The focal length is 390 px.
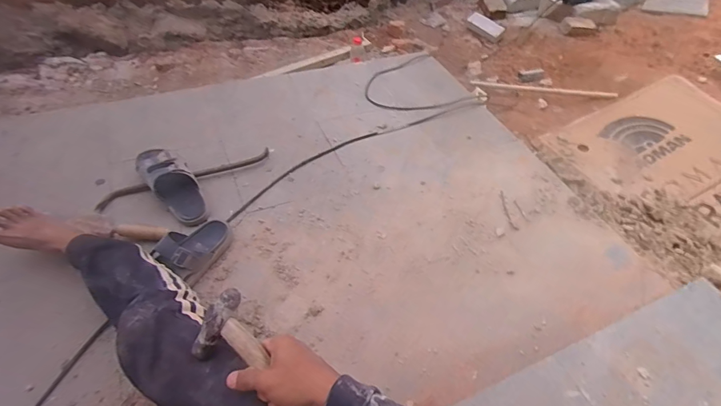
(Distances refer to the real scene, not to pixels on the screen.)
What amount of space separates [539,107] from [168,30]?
2114 millimetres

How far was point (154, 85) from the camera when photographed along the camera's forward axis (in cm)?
162.3

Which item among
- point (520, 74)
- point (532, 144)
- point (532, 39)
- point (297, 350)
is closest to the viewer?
point (297, 350)

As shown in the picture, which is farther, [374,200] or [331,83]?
[331,83]

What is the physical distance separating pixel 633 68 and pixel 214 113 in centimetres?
177.1

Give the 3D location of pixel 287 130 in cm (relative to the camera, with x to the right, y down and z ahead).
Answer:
(-22.9, -22.8, 120.8)

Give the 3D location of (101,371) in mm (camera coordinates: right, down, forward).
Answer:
(-483, 315, 721)

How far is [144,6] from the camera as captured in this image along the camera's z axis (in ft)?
7.348

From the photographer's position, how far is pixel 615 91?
1.647 m

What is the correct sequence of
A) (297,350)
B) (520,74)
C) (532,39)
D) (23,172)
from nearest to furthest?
(297,350), (23,172), (520,74), (532,39)

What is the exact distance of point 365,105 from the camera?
133.2 centimetres

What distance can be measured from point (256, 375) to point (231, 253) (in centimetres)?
53.4

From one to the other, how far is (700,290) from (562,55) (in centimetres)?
142.9

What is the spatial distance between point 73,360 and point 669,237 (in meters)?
1.448

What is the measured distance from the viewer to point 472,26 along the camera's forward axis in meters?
2.144

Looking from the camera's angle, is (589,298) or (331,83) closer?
(589,298)

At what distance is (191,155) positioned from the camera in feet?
3.664

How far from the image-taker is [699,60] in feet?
5.807

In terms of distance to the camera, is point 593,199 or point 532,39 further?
point 532,39

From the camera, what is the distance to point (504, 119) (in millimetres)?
1507

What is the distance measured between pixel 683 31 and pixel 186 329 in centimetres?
262.3

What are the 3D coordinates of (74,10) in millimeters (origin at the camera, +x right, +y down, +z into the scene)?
(-1520, -1025, 2054)

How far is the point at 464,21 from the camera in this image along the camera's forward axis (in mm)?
2196
